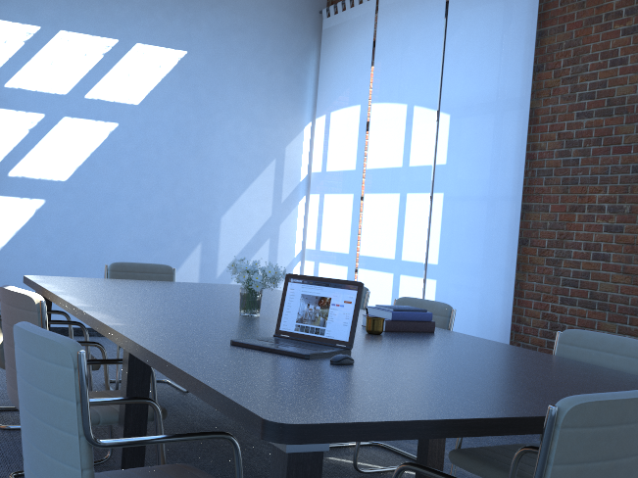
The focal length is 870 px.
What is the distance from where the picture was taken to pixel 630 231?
5.66 m

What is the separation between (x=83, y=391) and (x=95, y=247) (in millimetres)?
6852

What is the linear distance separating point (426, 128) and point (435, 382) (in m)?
5.23

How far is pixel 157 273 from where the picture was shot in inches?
266

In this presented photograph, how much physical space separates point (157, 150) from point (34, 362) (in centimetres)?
687

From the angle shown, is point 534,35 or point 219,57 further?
point 219,57

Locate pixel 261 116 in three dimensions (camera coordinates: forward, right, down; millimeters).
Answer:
(9742, -645, -1371)

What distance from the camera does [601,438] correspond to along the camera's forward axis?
2.15 metres

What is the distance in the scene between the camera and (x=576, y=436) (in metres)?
2.11

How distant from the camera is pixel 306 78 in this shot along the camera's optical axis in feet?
32.7

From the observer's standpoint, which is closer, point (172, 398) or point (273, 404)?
point (273, 404)

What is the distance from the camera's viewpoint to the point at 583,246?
6040 millimetres

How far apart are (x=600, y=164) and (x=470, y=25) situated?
197 centimetres

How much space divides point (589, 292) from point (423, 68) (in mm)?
2896

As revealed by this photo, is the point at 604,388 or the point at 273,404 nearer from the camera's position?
the point at 273,404

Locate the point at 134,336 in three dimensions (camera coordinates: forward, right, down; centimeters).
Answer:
(338, -72, 38)

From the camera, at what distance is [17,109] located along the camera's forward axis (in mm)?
8616

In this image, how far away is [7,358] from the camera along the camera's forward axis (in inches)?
156

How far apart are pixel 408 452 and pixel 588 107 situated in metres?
2.75

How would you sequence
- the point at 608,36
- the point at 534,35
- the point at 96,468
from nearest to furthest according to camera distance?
the point at 96,468 → the point at 608,36 → the point at 534,35

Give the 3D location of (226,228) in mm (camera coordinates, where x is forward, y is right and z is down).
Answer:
(9618, -1018, -112)

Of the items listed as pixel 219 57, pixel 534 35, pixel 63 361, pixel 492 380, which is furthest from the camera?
pixel 219 57

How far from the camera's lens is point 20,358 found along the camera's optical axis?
268cm
